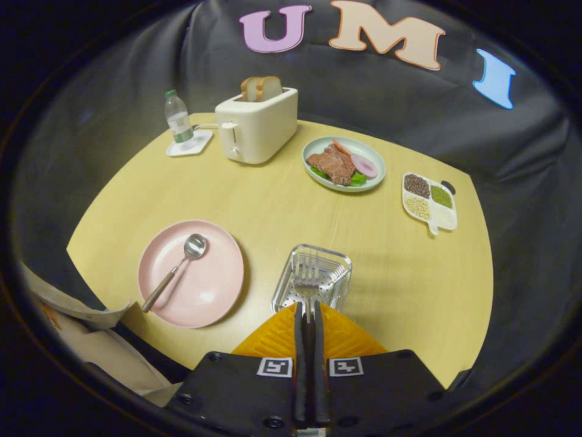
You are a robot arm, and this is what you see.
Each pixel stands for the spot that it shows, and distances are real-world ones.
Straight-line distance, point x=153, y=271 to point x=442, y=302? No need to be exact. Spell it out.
Fifty-five centimetres.
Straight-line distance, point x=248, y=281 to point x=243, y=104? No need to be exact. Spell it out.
Thirty-nine centimetres.
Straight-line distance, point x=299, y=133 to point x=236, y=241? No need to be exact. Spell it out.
Forty-two centimetres.
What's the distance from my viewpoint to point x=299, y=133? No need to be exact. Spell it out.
Fifty-five centimetres.
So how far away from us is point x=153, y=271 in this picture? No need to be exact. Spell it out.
Thirty centimetres.
